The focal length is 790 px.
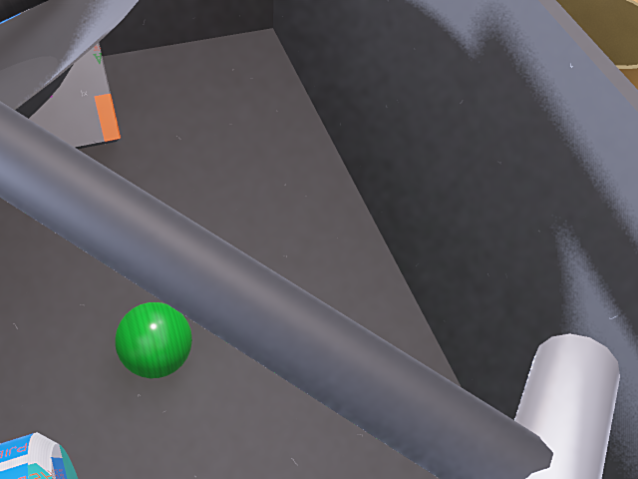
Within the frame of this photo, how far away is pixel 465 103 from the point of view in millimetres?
357

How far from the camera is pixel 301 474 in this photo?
395 millimetres

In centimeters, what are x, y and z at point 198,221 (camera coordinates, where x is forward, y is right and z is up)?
(49.4, -7.5, 1.2)

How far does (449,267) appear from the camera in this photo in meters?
0.413

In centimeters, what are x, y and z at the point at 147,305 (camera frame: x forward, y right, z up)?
(40.8, -8.9, -3.4)

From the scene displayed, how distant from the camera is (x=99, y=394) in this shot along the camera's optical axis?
41.4 cm

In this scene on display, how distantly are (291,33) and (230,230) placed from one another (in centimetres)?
17.4

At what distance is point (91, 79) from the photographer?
19.18 inches

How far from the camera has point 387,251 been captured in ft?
1.605

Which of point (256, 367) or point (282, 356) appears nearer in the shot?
point (282, 356)

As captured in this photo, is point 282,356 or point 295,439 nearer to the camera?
point 282,356

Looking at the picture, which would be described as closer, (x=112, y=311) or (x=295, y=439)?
(x=295, y=439)

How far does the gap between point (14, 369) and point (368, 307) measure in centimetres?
19.8

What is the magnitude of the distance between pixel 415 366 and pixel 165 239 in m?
0.078

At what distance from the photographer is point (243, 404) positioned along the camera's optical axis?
1.367 ft

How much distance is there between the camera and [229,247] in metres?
0.228

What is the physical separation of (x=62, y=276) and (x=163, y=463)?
13.3 cm

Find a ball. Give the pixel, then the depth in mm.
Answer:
[154,340], 395 mm
